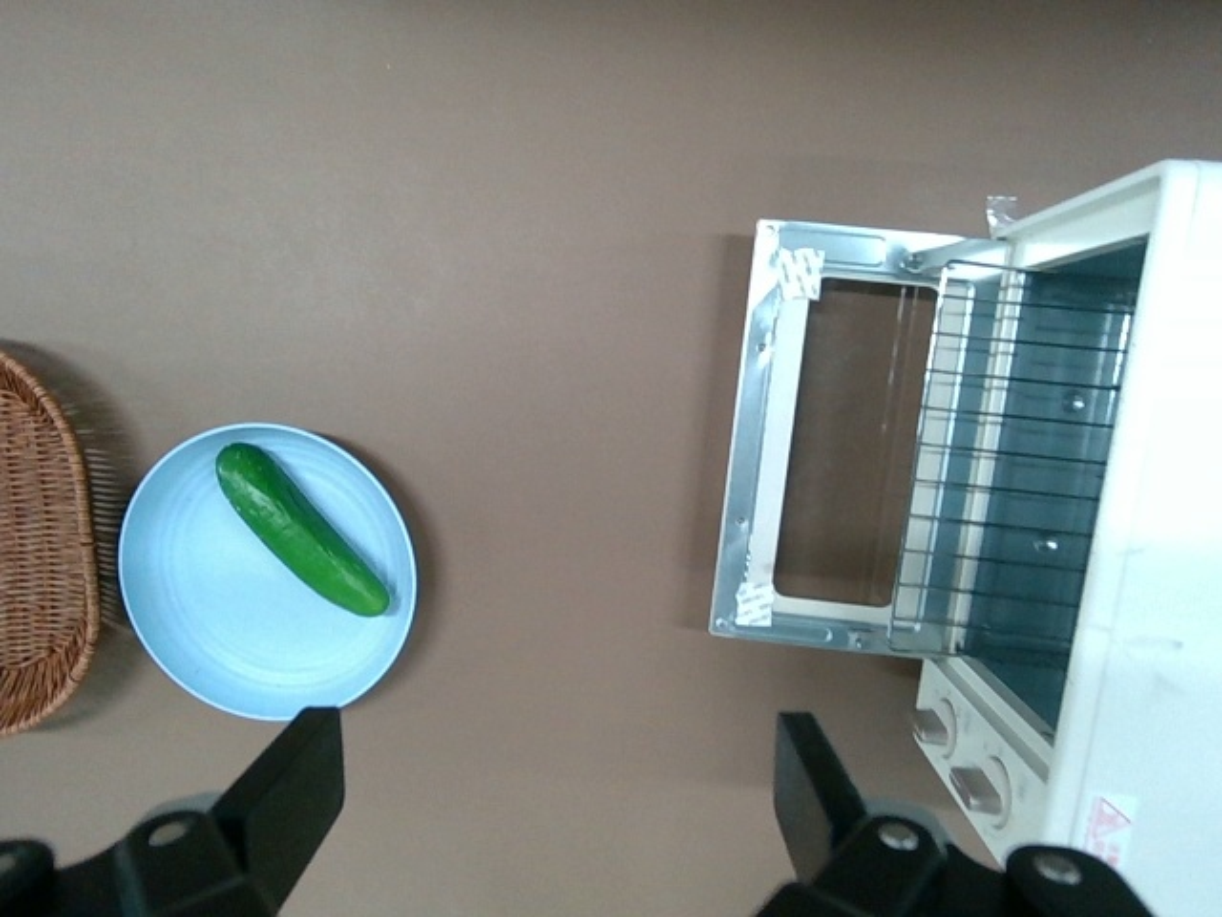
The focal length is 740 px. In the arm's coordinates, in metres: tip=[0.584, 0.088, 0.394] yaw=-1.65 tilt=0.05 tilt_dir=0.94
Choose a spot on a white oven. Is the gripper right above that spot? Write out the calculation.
White oven: at (974, 482)
Spot straight below the gripper: (630, 476)
Error right in the picture ≈ 0.228 m
Error up in the picture ≈ -0.001 m
Picture right, in the arm's axes = (cos(yaw), sin(yaw)) = (cos(-1.65), sin(-1.65)) = (-0.079, -0.997)
Picture up, in the arm's axes = (-sin(yaw), cos(yaw)) = (0.997, -0.079)
Move = error right · picture right + error up · picture up = 0.228 · (-0.079, -0.997) + (-0.001) · (0.997, -0.079) = (-0.019, -0.227) m
New position = tip + move = (0.584, 0.088) + (-0.019, -0.227) = (0.565, -0.139) m
Distance to move = √((-0.019)² + (-0.227)²) = 0.228 m
Lined up (within 0.02 m)? 0.228 ≥ 0.02, so no
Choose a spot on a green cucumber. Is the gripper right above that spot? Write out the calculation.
Green cucumber: at (256, 486)
Spot straight below the gripper: (630, 476)
Error right in the picture ≈ -0.260 m
Error up in the picture ≈ 0.002 m
Picture right, in the arm's axes = (cos(yaw), sin(yaw)) = (cos(-1.65), sin(-1.65)) = (-0.079, -0.997)
Picture up, in the arm's axes = (-sin(yaw), cos(yaw)) = (0.997, -0.079)
Move = error right · picture right + error up · picture up = -0.260 · (-0.079, -0.997) + 0.002 · (0.997, -0.079) = (0.023, 0.259) m
New position = tip + move = (0.584, 0.088) + (0.023, 0.259) = (0.607, 0.347) m
Distance to move = √(0.023² + 0.259²) = 0.260 m
Lined up (within 0.02 m)? 0.260 ≥ 0.02, so no
